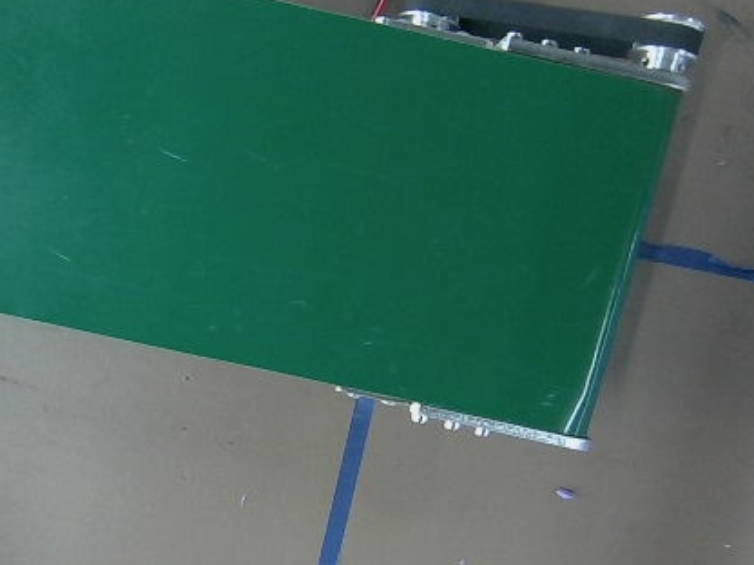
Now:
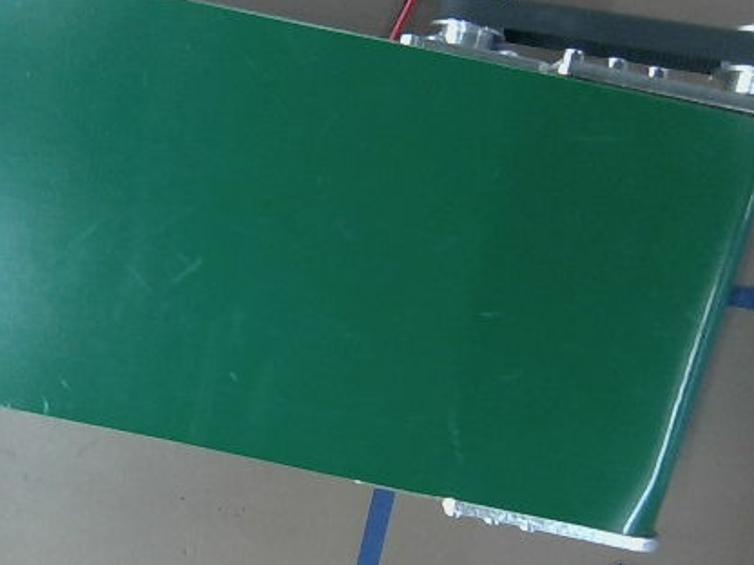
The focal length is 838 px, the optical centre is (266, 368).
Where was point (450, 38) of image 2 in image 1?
[415, 23]
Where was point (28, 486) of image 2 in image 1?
[46, 416]
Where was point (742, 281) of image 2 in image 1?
[661, 240]
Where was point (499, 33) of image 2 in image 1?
[455, 22]
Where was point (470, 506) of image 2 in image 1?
[432, 409]
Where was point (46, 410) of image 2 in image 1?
[76, 323]
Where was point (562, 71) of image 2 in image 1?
[504, 47]
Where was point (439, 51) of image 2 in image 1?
[404, 29]
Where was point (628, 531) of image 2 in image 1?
[567, 432]
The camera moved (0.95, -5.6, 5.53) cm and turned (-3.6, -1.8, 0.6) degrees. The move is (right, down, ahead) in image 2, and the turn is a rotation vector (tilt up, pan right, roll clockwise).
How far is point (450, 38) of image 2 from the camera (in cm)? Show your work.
Same point in image 1: (415, 23)
Lens distortion: small
Without the rotation = (415, 23) rotated by (3.6, 1.8, -0.6) degrees = (443, -44)
Disparity in y = -44 - 38 = -82 px
Pixels from centre = -44 - 368 = -412 px
Depth = (focal length * move down - pixels from centre * move ahead) / disparity = (838 * (-5.6) - (-412) * 5.53) / (-82) = (-4692.8 - (-2278.36)) / (-82) = -2414.44 / (-82) = 29.4 cm
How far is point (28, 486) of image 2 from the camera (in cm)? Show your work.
Same point in image 1: (46, 416)
Lens distortion: small
Without the rotation = (46, 416) rotated by (3.6, 1.8, -0.6) degrees = (75, 365)
Disparity in y = 365 - 486 = -121 px
Pixels from centre = 365 - 368 = -3 px
Depth = (focal length * move down - pixels from centre * move ahead) / disparity = (838 * (-5.6) - (-3) * 5.53) / (-121) = (-4692.8 - (-16.59)) / (-121) = -4676.21 / (-121) = 38.6 cm
